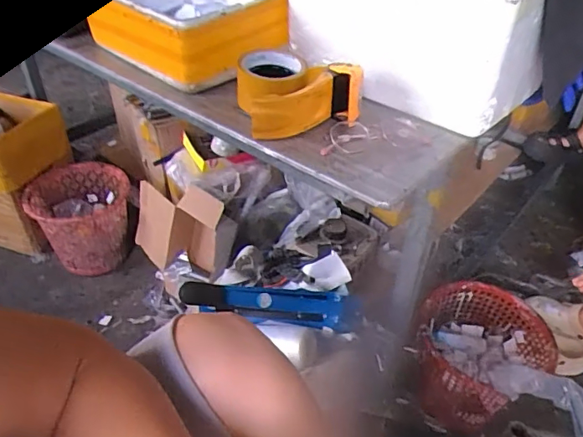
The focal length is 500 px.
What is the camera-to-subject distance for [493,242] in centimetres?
152.0

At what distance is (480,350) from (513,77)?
74.0 cm

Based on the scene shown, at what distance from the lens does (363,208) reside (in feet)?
1.91

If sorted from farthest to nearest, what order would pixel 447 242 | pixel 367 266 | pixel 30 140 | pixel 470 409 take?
pixel 447 242 → pixel 30 140 → pixel 367 266 → pixel 470 409

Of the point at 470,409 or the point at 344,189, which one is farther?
the point at 470,409

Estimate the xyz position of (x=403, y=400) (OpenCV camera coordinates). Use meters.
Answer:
(0.268, 0.436, 1.188)

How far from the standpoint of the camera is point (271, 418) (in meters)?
0.39

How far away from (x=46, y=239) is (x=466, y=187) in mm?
1315

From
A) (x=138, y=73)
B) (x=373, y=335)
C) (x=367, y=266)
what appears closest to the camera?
(x=138, y=73)

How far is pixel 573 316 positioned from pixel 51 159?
1.55m

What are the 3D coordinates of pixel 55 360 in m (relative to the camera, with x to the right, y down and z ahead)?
(-0.158, 0.095, 0.332)

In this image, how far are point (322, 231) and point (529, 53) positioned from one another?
71.9cm

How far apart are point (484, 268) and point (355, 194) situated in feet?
3.65

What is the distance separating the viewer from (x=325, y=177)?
1.856ft

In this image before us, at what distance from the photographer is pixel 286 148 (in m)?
0.60

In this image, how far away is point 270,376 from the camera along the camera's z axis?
0.40 m

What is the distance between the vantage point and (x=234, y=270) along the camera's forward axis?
3.221ft

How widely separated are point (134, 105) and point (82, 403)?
116.9 centimetres

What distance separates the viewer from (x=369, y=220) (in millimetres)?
1415

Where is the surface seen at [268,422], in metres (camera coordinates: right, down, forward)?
(-0.018, 0.160, 0.388)

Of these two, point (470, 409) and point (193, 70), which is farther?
point (470, 409)

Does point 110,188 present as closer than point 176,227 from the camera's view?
No

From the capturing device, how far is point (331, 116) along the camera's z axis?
650 mm
